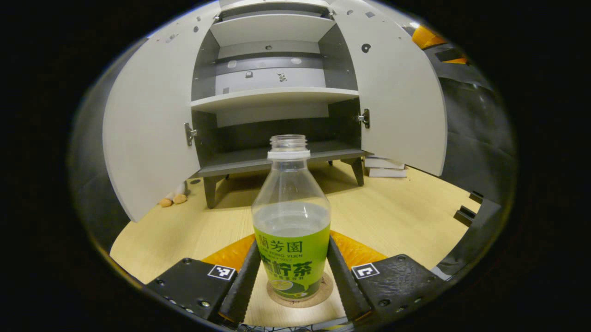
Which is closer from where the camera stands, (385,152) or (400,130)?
(400,130)

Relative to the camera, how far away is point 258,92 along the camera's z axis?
0.915ft

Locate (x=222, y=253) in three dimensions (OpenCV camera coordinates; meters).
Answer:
(-0.058, 0.076, 0.088)

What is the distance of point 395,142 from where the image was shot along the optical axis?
0.249 meters

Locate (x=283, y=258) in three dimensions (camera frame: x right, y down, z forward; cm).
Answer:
(-0.8, 7.2, 8.6)

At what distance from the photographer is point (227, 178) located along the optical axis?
21.94 inches

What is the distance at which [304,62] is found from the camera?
19.41 inches

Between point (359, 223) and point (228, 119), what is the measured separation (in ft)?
1.820

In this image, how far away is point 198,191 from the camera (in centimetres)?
45.5

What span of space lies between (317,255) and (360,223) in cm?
21.6

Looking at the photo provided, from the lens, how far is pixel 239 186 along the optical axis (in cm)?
48.7

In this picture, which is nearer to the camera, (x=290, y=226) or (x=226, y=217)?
(x=290, y=226)

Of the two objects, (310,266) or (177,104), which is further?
(177,104)

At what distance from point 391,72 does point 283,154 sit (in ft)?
1.047

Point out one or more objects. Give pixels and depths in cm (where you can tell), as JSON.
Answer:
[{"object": "bottle", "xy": [291, 230], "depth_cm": 8.5}, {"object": "coaster", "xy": [324, 290]}]

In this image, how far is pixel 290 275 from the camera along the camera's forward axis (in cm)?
8.9

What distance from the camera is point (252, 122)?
1.673ft

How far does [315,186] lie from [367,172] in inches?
17.93
